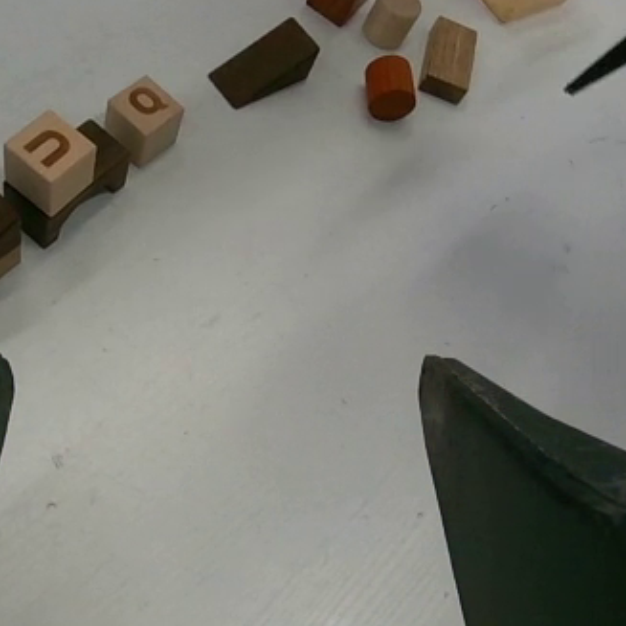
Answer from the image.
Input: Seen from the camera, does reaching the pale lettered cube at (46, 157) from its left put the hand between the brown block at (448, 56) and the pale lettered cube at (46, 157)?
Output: no
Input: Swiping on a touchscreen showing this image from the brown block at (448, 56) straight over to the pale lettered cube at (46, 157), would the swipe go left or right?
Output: left
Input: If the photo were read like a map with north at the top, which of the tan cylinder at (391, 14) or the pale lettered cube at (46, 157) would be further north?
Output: the tan cylinder
